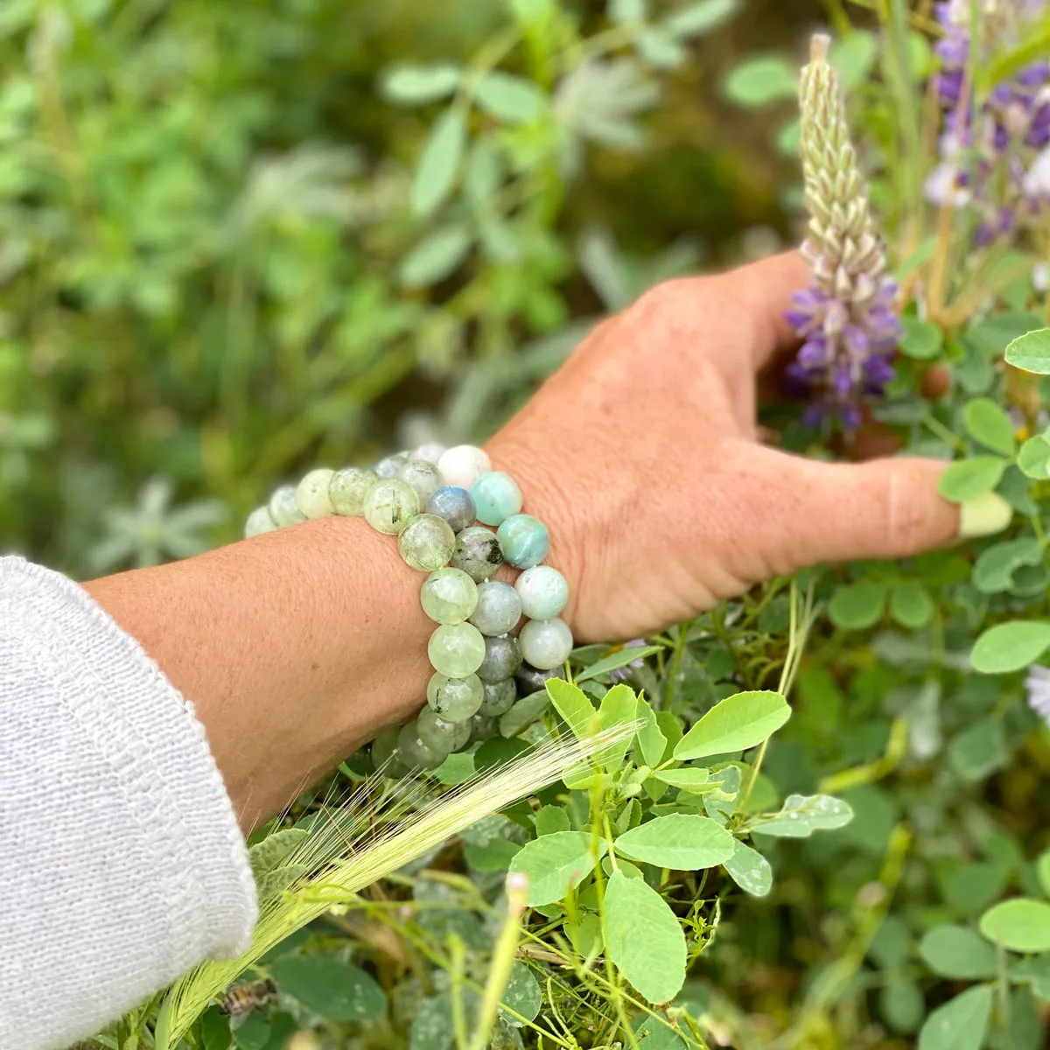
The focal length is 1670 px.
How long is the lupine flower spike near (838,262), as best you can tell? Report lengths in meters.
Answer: About 0.085 m.
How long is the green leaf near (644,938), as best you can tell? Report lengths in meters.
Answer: About 0.024 m.
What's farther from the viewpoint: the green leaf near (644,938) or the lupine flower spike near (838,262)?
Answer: The lupine flower spike is the more distant one.
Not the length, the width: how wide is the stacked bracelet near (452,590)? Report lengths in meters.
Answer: I'd estimate 0.062 m.
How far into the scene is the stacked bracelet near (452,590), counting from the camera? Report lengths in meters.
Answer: 0.333 m from the camera.
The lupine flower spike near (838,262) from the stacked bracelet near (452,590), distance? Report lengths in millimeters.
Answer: About 110 mm apart.
